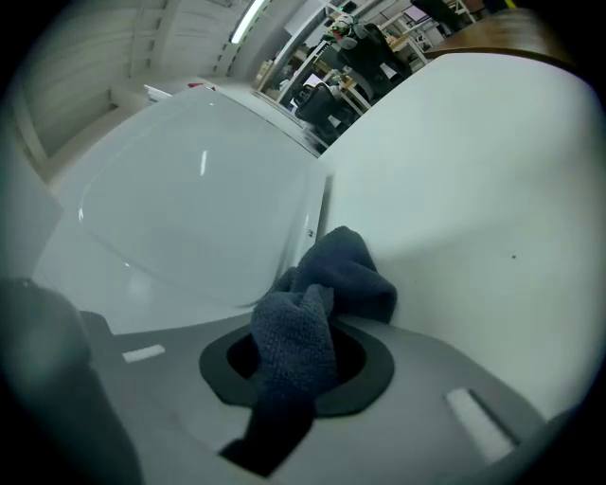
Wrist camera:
Estimate the depth separation of point (307, 133) relative to point (329, 108).

0.60 metres

Which is further into the scene, point (281, 124) or point (332, 133)?

Point (281, 124)

Depth-wise, point (306, 143) or point (346, 153): which comes first?

Point (346, 153)

please estimate depth for point (357, 137)

0.23 metres

Estimate how far point (281, 124) lies from point (357, 137) in the physical scene.

2.18 metres

